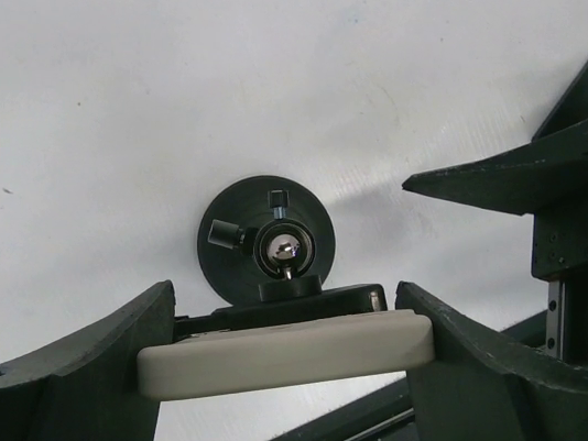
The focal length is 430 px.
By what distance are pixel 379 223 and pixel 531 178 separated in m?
0.163

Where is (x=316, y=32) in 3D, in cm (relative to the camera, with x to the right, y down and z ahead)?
(1.9, -15.8, 37.1)

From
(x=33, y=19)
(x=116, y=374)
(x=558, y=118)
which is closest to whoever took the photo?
(x=116, y=374)

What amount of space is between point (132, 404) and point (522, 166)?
0.198 meters

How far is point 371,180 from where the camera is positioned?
0.371 m

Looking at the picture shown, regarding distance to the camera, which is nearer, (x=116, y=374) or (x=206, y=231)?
(x=116, y=374)

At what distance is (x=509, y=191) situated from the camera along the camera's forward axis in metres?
0.231

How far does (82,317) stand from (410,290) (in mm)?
295

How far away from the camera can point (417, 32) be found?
1.250 feet

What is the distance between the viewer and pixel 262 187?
13.85 inches

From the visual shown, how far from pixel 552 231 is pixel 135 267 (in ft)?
0.956

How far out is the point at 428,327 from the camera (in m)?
0.107

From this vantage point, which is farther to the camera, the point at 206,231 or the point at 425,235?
the point at 425,235

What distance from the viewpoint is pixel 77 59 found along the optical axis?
0.347 metres

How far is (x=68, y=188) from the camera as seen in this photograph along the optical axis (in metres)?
0.341

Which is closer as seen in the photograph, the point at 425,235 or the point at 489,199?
the point at 489,199

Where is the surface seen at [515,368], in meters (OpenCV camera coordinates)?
(0.039, 0.026, 0.074)

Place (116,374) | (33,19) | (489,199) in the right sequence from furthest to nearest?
(33,19) → (489,199) → (116,374)

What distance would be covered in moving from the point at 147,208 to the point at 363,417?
0.831 ft

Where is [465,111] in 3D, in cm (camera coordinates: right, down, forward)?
(15.1, -9.6, 38.3)

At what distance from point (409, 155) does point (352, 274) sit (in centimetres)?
11.3

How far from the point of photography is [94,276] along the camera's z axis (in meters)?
0.340

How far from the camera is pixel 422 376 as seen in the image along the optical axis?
0.116 metres
